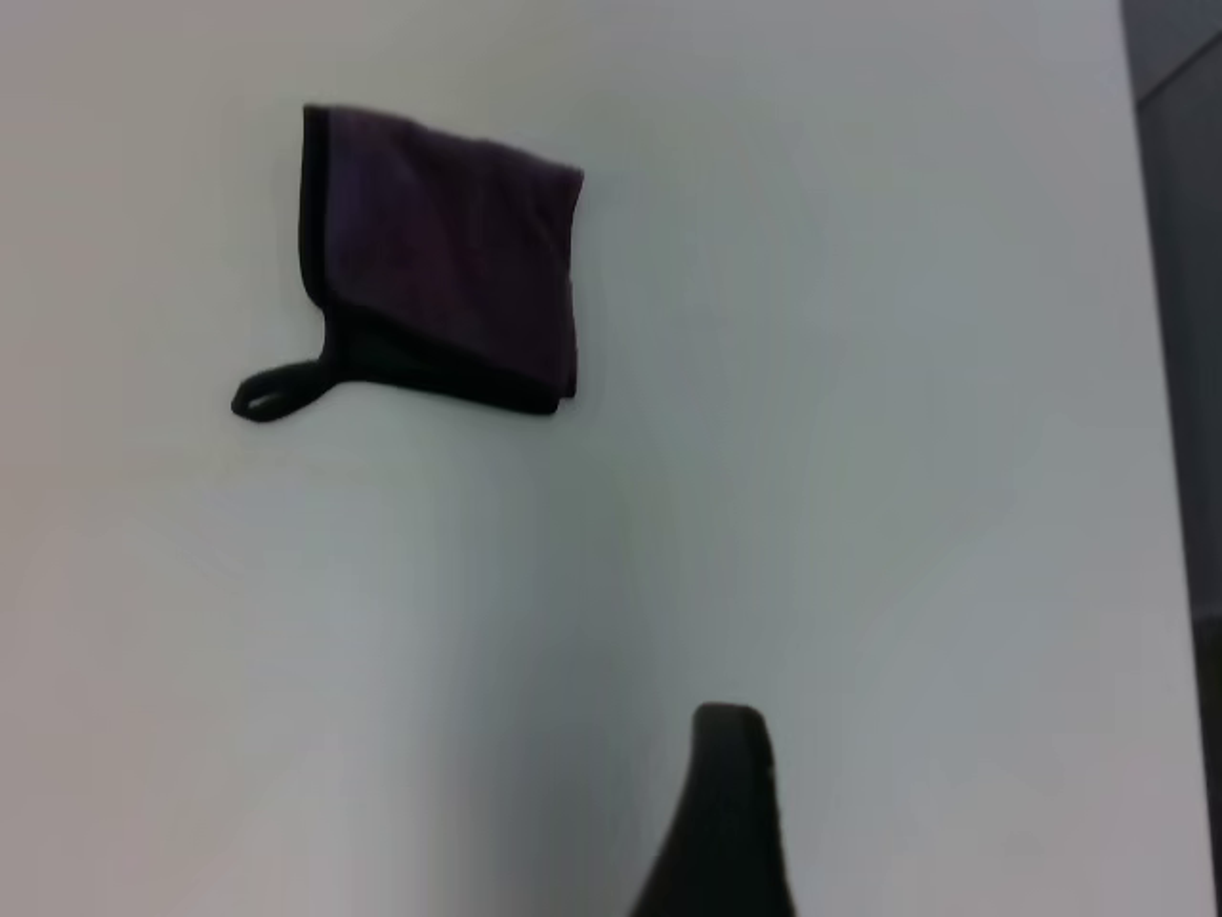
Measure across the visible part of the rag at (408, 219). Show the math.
Actual size ≈ 11.0 cm
Opposite edges: (404, 389), (411, 121)
Size in pixels = sqrt((411 - 404)^2 + (389 - 121)^2) = 268 px
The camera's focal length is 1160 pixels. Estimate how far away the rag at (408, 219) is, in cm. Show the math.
Distance = focal length * actual size / size in pixels = 1160 * 11.0 / 268 = 47.6 cm
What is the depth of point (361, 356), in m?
0.460
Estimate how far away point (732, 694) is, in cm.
46.2
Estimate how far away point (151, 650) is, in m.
0.431
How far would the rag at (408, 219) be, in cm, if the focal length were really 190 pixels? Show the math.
Distance = focal length * actual size / size in pixels = 190 * 11.0 / 268 = 7.8 cm
